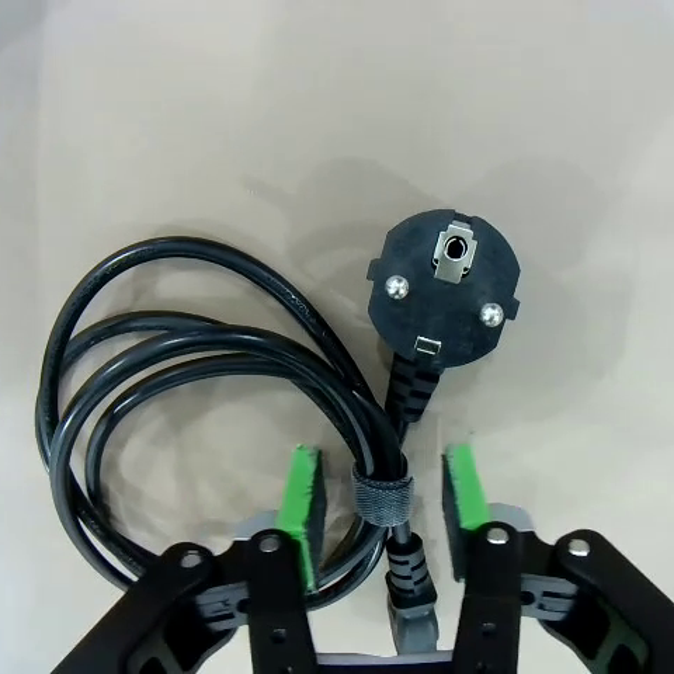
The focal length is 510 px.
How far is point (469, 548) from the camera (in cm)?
10.4
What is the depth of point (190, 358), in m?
0.142
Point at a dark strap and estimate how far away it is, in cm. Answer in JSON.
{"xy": [382, 499], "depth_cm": 14.1}
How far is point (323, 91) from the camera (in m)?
0.124
